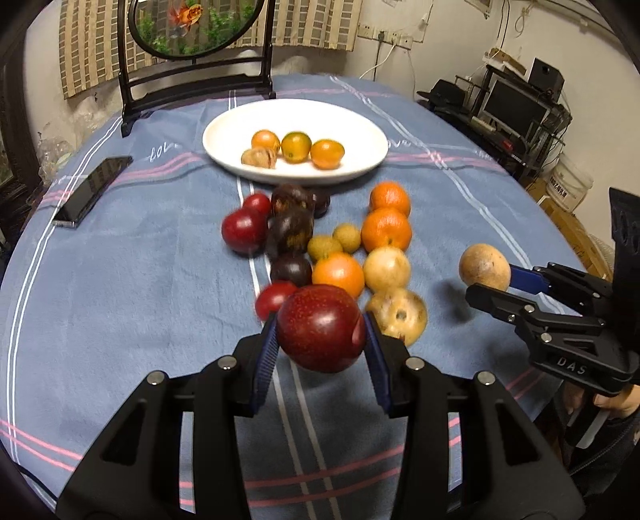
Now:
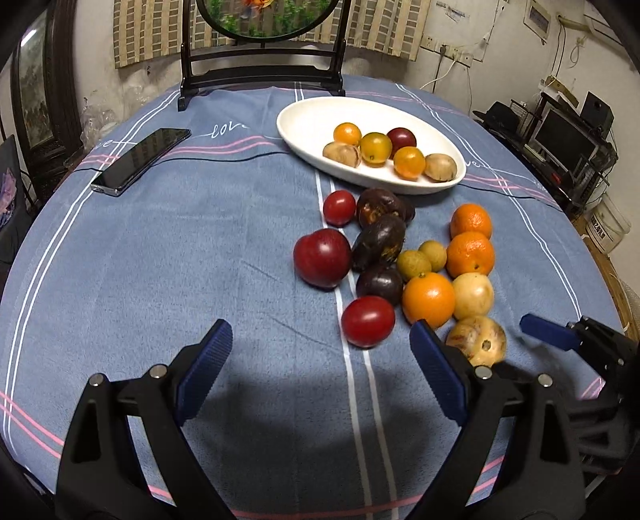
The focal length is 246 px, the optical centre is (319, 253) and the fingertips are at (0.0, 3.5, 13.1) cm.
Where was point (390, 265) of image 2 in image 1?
[302, 252]
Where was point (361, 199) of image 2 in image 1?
[273, 196]
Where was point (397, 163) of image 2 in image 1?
[314, 157]
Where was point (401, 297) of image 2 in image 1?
[310, 278]
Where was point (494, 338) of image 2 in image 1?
[409, 308]
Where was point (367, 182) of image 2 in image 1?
[280, 180]
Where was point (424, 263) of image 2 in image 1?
[331, 245]
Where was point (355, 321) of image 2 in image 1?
[265, 306]
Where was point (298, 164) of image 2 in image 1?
[222, 174]
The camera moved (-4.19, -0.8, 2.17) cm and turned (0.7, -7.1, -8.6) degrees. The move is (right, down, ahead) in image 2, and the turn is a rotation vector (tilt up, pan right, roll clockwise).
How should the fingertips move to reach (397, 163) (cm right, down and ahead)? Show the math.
Same point in image 1: (314, 157)
Lens distortion: too large to triangulate
Depth by eye: about 25.0 cm
Right of the camera: about 8.6 cm
Down from the camera: about -9.9 cm
Offset = (right, down, depth) - fingertips = (8.6, -9.9, 25.0) - (0.0, 3.5, 13.1) = (8.6, -13.4, 11.9) cm
Is that point where the fingertips would close? no
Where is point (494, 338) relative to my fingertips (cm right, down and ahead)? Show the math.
Same point in image 1: (409, 308)
Lens distortion: too large to triangulate
Depth by eye: about 12.3 cm
Right of the camera: about 11.3 cm
Down from the camera: about 5.5 cm
Offset = (right, down, depth) - fingertips = (11.3, 5.5, 12.3) - (0.0, 3.5, 13.1) = (11.3, 2.0, -0.8) cm
Is that point where the fingertips would close? no
